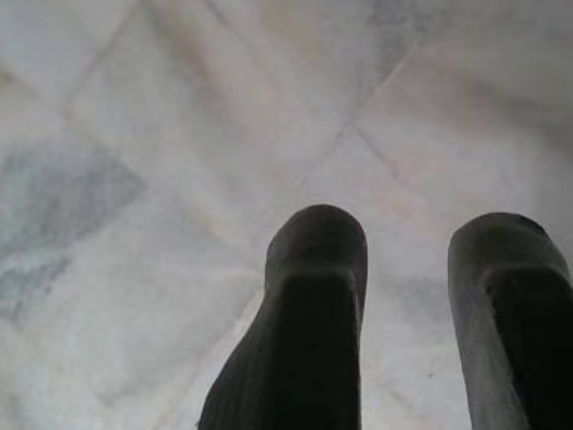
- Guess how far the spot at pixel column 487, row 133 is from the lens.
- Approximately 59.8cm.
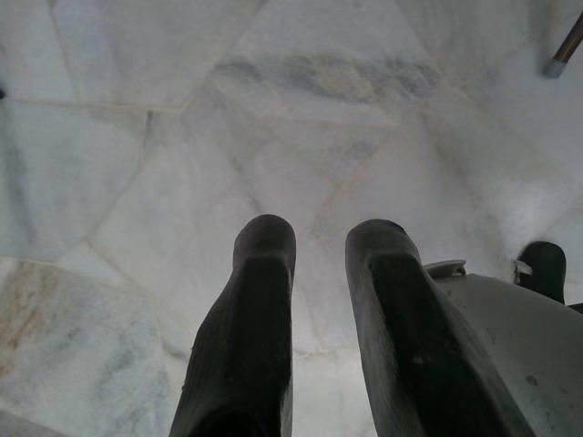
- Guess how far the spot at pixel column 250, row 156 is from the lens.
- Approximately 65.4cm.
